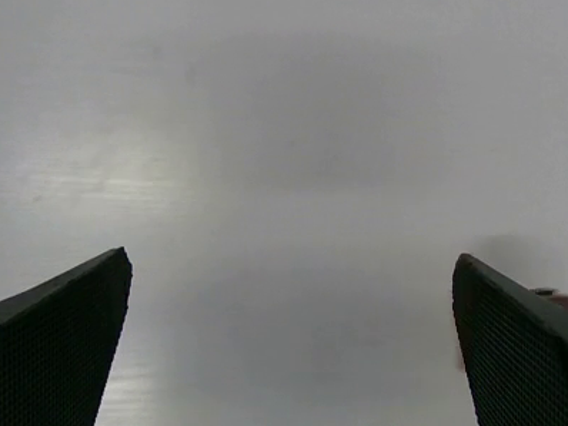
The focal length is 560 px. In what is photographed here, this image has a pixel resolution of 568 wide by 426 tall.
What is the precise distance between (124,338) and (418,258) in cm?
21.6

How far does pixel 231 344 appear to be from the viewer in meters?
0.394

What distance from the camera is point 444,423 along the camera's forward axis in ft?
1.362

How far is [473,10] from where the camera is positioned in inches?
16.77

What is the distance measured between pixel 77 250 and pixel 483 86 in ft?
1.055

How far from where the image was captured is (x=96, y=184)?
38.3 cm

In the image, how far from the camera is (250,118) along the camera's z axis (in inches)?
15.72

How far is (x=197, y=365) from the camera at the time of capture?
1.280ft

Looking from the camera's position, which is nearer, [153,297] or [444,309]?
[153,297]

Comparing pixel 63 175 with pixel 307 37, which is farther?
pixel 307 37

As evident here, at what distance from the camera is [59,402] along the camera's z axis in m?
0.111

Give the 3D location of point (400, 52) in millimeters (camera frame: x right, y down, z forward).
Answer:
(89, -123, 417)

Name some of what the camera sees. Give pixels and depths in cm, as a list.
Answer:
- bare table (313, 19): 40.8 cm

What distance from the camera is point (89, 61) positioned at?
1.261 ft

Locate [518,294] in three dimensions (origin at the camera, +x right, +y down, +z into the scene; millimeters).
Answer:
(45, 15, 104)

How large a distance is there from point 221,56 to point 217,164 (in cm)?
7.8
